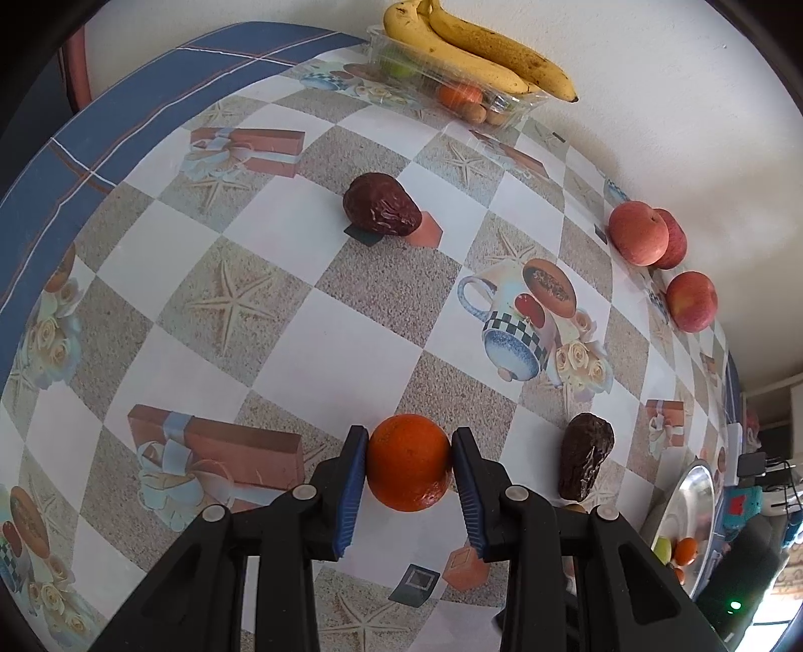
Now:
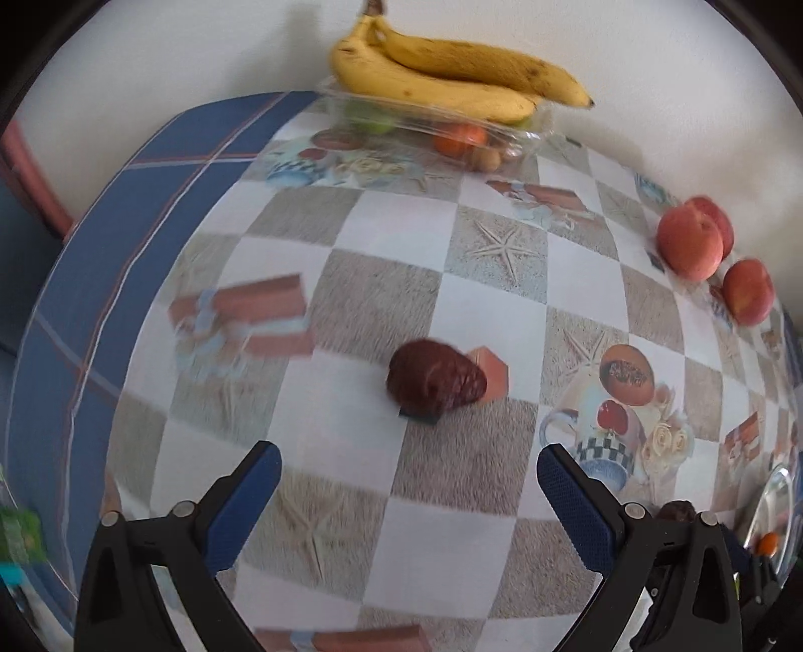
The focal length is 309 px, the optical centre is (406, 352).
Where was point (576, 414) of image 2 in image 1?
[495, 288]
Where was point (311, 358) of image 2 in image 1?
[292, 179]
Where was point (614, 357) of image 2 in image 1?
[540, 266]
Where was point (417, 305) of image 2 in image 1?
[384, 172]
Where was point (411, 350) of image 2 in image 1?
[371, 173]
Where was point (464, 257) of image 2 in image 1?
[432, 158]
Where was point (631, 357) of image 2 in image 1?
[556, 275]
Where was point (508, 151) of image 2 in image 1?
[492, 107]
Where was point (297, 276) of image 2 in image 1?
[302, 133]
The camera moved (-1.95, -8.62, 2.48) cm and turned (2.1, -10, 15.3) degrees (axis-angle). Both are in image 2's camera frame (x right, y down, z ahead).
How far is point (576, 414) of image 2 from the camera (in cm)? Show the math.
In image 1: (495, 288)
Lens distortion: too large to triangulate
Estimated depth: about 15.2 cm
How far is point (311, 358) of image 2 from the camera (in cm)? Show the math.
In image 1: (292, 179)
Lens distortion: too large to triangulate
Estimated depth: about 15.2 cm
